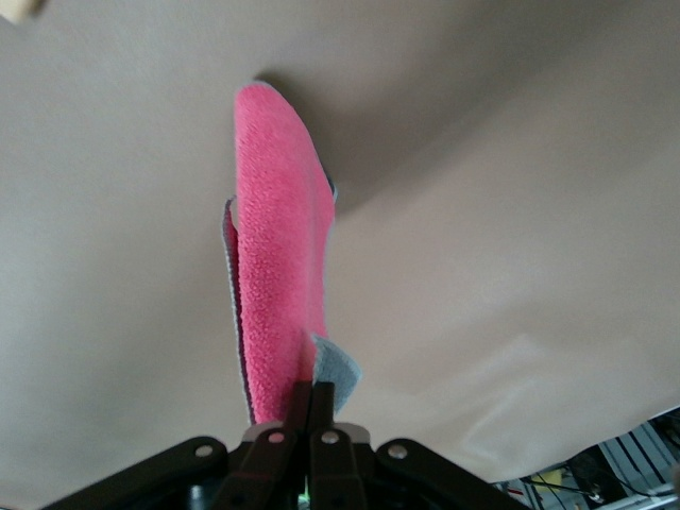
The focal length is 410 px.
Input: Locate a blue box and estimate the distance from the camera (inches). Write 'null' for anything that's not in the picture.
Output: null
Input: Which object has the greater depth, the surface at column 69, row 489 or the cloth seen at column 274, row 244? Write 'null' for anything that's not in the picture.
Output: The surface at column 69, row 489
